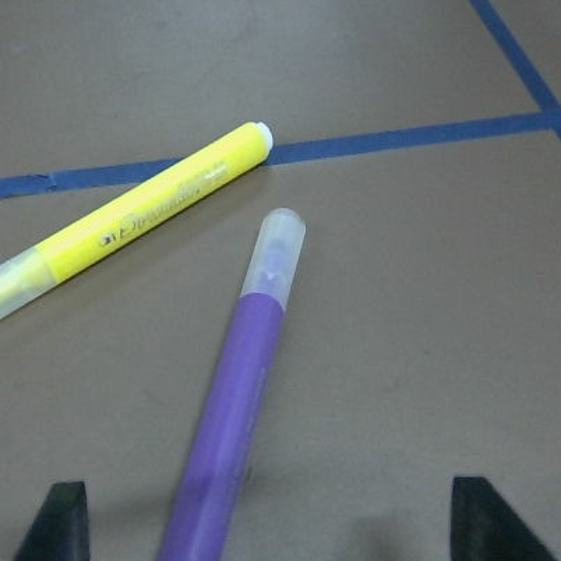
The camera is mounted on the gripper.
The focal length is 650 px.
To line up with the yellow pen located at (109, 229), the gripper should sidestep left.
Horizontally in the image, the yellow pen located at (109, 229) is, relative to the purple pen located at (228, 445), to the left.
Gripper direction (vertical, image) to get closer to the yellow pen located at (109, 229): up.
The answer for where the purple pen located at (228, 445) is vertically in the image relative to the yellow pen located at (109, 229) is down.
